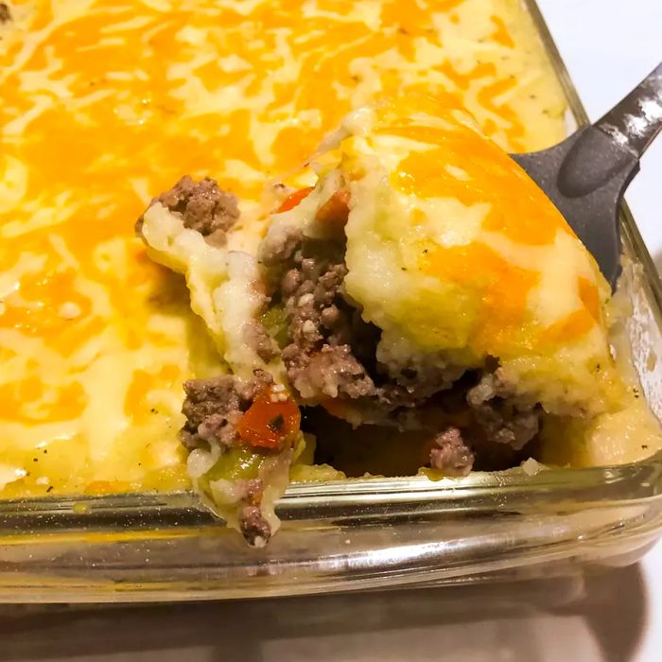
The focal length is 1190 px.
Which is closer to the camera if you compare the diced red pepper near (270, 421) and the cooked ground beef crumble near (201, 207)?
The diced red pepper is in front.

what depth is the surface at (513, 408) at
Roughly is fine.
Somewhere near 29 centimetres.

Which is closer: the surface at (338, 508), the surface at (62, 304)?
The surface at (338, 508), I think.

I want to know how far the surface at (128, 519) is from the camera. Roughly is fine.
27 centimetres from the camera.

